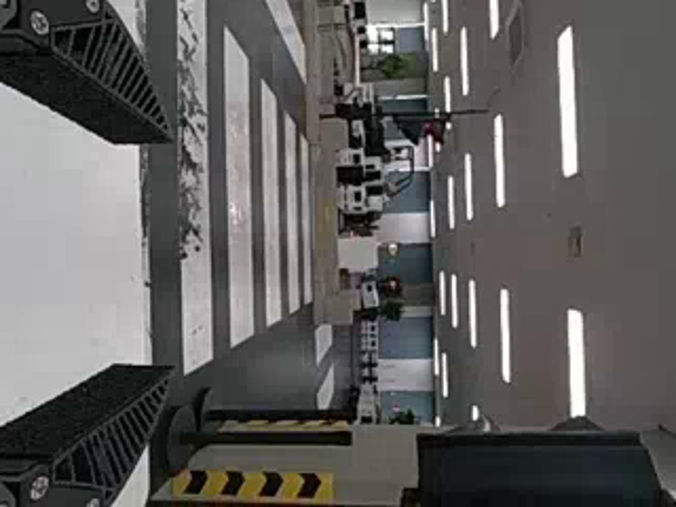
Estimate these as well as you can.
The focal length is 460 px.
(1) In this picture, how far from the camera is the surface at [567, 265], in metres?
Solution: 4.09
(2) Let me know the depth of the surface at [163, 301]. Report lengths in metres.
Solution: 2.23
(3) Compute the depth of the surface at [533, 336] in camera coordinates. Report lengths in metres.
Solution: 5.11
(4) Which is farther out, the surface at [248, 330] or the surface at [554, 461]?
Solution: surface at [248, 330]
